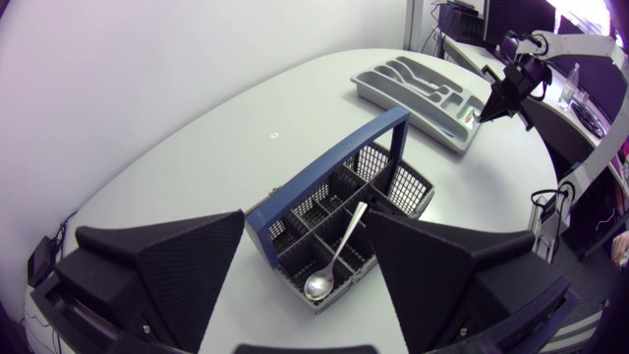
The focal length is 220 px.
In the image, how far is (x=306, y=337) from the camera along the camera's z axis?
0.821 ft

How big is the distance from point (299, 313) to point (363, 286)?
10.5cm

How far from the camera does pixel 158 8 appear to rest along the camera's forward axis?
380 mm

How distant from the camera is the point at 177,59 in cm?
50.7

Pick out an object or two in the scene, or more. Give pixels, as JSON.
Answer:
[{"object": "basket", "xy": [378, 162]}]

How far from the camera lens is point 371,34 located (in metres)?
0.960

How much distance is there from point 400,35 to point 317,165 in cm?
135.2

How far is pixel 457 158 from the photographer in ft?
1.413

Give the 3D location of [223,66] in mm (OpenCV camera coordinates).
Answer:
(-254, -293, 618)

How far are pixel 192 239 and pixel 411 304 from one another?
0.080 m

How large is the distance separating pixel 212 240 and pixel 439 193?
1.417ft

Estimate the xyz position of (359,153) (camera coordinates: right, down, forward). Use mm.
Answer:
(88, -11, 357)

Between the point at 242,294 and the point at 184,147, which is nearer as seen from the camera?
the point at 242,294

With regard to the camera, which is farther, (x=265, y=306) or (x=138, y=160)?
(x=138, y=160)

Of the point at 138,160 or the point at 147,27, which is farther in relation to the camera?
the point at 138,160

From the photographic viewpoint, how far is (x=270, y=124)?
57.0 centimetres

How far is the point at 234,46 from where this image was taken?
23.71 inches

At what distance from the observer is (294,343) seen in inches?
9.64
